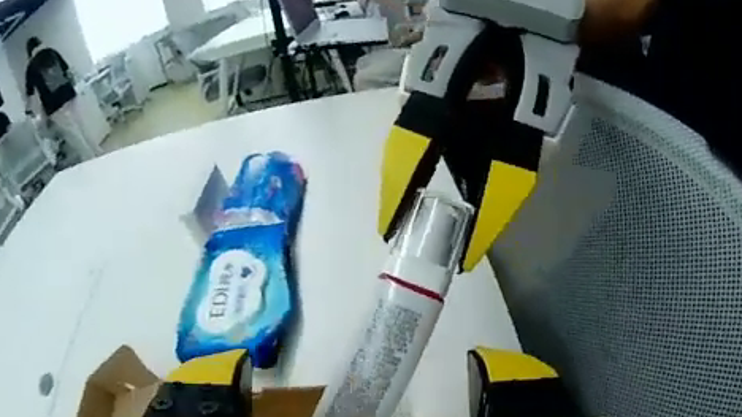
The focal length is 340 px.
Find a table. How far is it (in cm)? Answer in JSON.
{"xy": [113, 225], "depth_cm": 49.8}
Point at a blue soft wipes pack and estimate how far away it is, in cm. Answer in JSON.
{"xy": [240, 265], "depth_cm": 35.1}
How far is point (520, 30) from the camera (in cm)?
14.3
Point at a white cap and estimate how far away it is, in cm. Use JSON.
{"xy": [427, 233], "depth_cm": 12.8}
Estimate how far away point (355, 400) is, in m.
0.11
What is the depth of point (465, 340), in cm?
28.6
